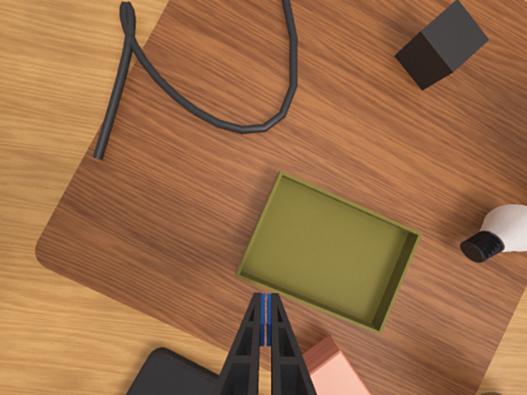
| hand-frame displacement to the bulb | right by 0.155 m; up by 0.025 m; forward by 0.039 m |
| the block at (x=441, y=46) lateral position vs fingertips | right by 0.110 m |
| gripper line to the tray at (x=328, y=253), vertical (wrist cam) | up by 0.006 m |
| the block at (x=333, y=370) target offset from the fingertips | right by 0.043 m; down by 0.054 m; back by 0.002 m |
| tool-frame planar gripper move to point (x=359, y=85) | right by 0.067 m; up by 0.119 m |
